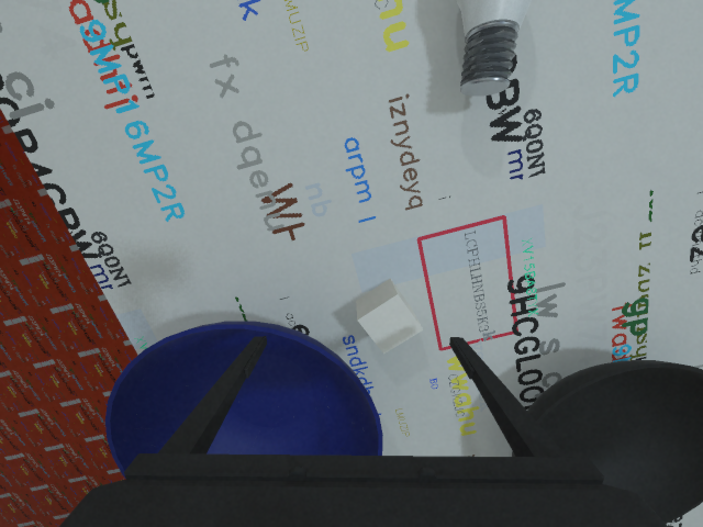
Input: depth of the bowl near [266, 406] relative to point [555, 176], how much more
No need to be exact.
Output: 45 mm
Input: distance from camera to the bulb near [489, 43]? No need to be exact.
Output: 136 mm
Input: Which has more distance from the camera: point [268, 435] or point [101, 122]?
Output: point [268, 435]
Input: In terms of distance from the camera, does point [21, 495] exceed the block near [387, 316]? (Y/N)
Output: Y
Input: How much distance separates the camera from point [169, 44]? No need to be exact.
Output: 161 mm
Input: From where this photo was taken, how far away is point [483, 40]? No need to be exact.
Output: 137 mm
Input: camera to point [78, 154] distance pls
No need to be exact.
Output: 177 mm
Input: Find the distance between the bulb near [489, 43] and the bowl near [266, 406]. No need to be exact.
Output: 289 mm
